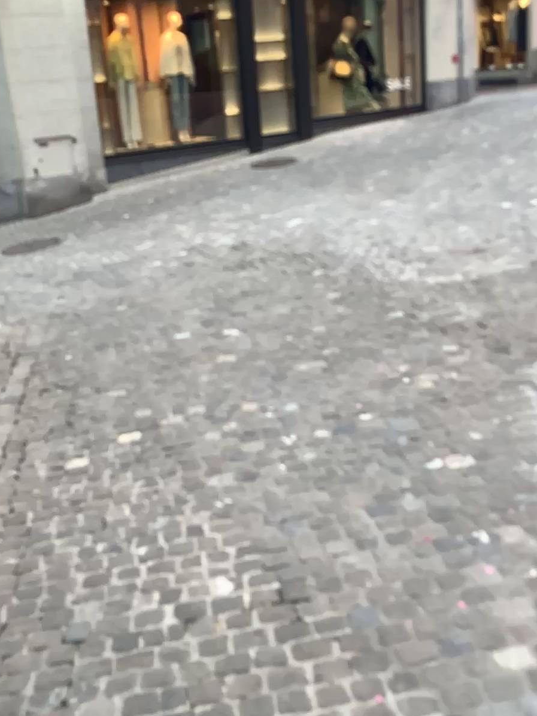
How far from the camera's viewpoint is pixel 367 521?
325cm

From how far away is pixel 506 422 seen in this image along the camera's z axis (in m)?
3.94

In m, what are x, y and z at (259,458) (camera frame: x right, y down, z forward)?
(-0.04, 0.42, 3.92)

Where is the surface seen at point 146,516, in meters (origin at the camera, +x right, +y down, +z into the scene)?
(-0.45, 0.59, 3.53)

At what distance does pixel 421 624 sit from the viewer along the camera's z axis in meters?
2.61

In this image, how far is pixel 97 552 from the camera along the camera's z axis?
130 inches

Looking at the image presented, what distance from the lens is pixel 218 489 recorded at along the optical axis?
3.67 meters

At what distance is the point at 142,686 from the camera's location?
251 centimetres

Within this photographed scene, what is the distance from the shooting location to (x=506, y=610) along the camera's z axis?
2.61 meters

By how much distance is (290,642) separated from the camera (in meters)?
2.62

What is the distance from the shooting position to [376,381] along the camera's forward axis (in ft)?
15.2

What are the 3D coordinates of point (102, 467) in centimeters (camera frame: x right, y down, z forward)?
(-72, 47, 409)
